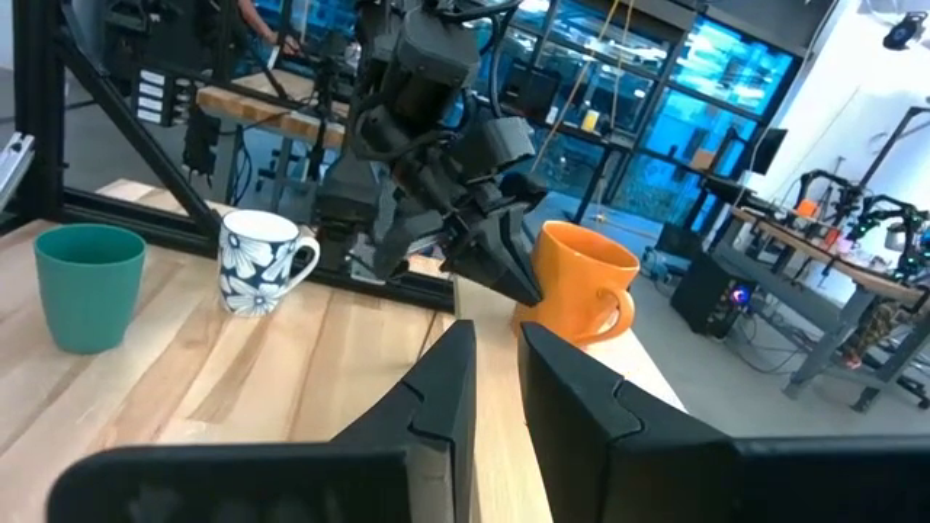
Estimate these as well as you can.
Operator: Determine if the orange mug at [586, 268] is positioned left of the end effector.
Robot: No
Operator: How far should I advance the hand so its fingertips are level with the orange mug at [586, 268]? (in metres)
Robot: 0.245
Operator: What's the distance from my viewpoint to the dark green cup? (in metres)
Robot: 0.392
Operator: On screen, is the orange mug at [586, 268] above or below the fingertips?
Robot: Above
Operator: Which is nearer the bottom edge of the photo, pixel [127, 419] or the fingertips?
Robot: Pixel [127, 419]
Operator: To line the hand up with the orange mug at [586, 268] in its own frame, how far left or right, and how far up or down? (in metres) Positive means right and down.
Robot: 0.084, 0.080
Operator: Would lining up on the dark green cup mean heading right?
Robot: No
